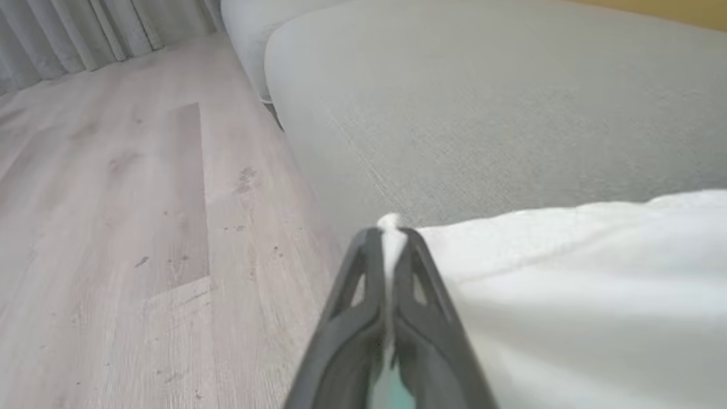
### How far off is the wooden floor at (0, 273) from whoever took this picture?
118.3 centimeters

### Can you tell if pixel (75, 380) is more than 200 centimeters away from the camera?
Nope

### How far is pixel (174, 45) from me, looking through this camera?
301.8 centimeters

### depth check: pixel (144, 211) beyond pixel (500, 136)?
Yep

### Ranking pixel (313, 250) and pixel (0, 17) by distance from the camera, which comes out farther?
Pixel (0, 17)

### Would you say pixel (699, 53) lies more than 100 centimeters from where the camera is?
Nope

### Can you estimate how far the wooden floor at (0, 273) is from pixel (500, 136)?
125.7 centimeters

